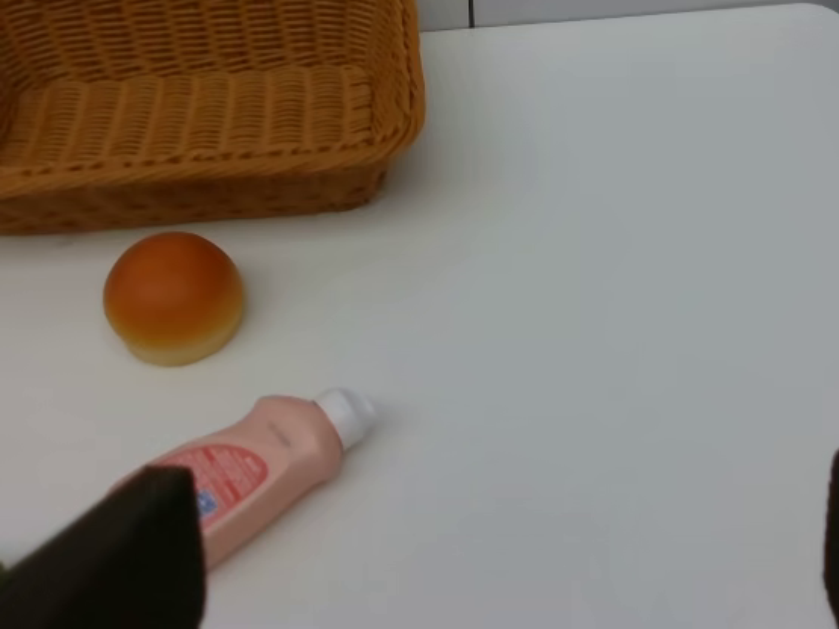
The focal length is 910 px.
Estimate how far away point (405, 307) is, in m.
0.493
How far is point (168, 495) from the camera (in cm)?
11.7
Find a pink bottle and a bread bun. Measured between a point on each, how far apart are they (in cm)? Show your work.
Pink bottle: pixel (250, 475), depth ≈ 39.0 cm
Bread bun: pixel (174, 297), depth ≈ 45.1 cm
Gap across the image ≈ 9.1 cm
Depth gap = 45.1 - 39.0 = 6.1 cm
Total distance = √(gap across the image² + depth gap²) = √(9.1² + 6.1²) = 11.0 cm
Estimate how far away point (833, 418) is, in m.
0.433
